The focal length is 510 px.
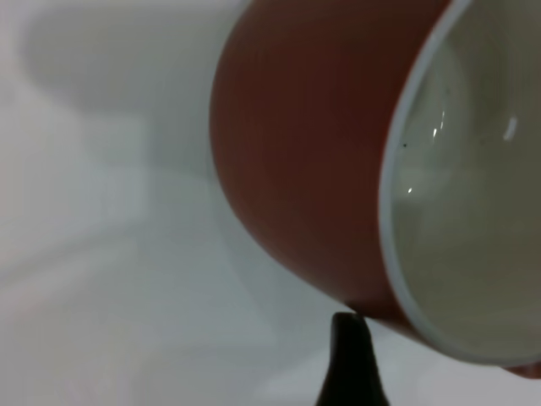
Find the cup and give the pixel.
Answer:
(313, 152)

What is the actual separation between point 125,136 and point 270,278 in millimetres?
67

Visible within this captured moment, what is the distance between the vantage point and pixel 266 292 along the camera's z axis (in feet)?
0.576

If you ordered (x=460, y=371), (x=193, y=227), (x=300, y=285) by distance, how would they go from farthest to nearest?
(x=460, y=371) → (x=300, y=285) → (x=193, y=227)

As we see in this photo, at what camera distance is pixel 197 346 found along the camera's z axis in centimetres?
17.2

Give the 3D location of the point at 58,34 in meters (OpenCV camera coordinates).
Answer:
(-0.053, -0.044, 0.133)

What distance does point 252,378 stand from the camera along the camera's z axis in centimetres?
18.3

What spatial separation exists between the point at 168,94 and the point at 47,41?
0.108 ft

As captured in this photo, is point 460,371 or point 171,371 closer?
point 171,371

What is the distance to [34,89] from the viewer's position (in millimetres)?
134

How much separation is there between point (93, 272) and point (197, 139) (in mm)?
50

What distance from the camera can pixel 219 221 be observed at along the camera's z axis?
0.163 m

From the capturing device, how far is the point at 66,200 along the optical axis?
144 mm

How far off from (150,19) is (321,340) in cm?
12.3

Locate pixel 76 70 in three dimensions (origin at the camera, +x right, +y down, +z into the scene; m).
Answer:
(-0.050, -0.036, 0.136)

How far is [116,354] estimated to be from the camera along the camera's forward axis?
0.162m

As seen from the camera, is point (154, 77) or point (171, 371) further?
point (171, 371)

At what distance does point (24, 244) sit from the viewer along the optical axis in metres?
0.144
